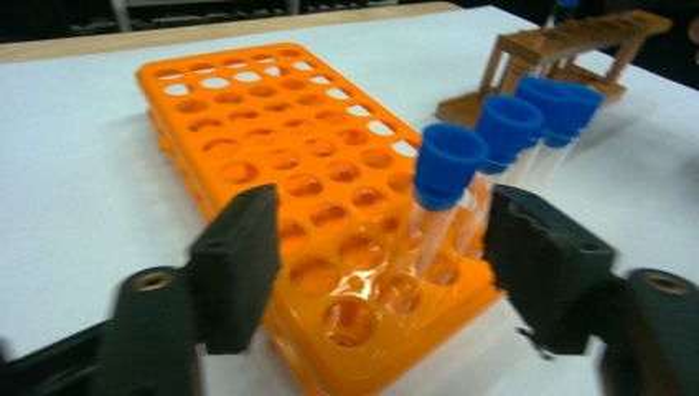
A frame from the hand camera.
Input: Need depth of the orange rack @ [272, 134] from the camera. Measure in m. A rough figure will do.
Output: about 0.20 m
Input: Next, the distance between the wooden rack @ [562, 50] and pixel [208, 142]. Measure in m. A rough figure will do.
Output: about 0.25 m
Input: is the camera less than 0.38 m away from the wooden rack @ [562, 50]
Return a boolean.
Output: true
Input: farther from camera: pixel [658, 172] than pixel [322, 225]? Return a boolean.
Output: true
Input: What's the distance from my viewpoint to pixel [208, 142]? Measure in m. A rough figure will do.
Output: about 0.19 m
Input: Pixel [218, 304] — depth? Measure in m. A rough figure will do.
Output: about 0.07 m
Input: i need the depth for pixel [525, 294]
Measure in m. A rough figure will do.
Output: about 0.08 m
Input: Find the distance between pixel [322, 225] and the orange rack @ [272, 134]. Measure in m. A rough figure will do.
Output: about 0.07 m
